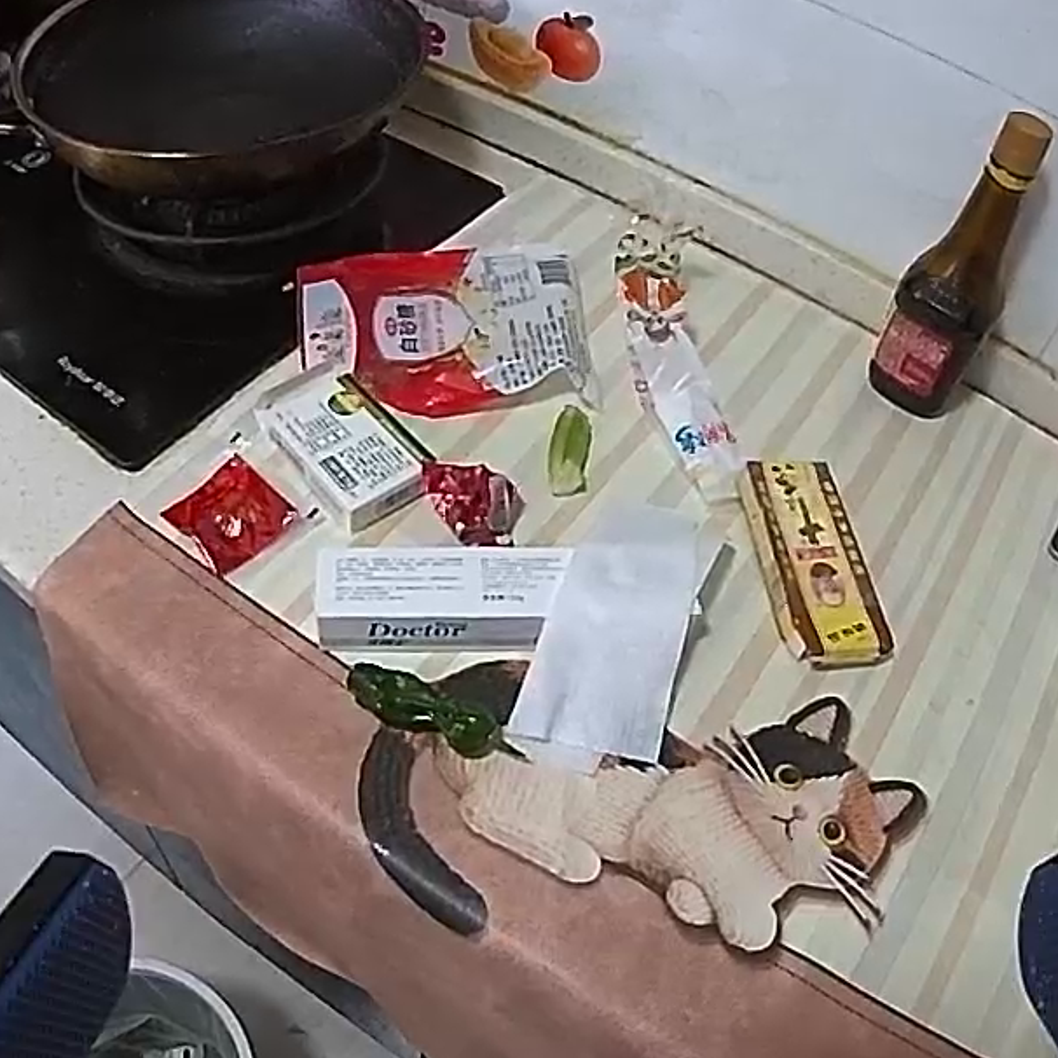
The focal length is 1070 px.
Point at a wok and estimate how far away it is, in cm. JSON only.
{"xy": [215, 74], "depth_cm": 76.2}
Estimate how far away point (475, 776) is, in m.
0.549
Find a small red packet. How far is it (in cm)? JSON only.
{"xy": [229, 519], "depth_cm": 61.9}
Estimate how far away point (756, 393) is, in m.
0.755
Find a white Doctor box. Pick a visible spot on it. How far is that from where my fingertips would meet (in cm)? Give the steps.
Where the fingertips would meet: pixel (565, 822), depth ≈ 13.1 cm
White Doctor box: pixel (433, 599), depth ≈ 58.1 cm
Ahead = object depth − fingertip depth = 58.1 − 13.1 = 45.0 cm
Right of the fingertips ≈ -7.3 cm
Down from the fingertips ≈ -0.4 cm
Distance = √(ahead² + right² + down²) = √(45.0² + (-7.3)² + (-0.4)²) = 45.6 cm
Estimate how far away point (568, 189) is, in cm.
87.9
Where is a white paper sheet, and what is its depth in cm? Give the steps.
Position in the image: (617, 631)
Edges: (547, 611), (683, 654)
Span in pixels = √((683 − 547)² + (654 − 611)²) = 143 px
True span ≈ 7.9 cm
Distance from the camera = focal length × true span / span in pixels = 1070 × 7.9 / 143 = 59.1 cm
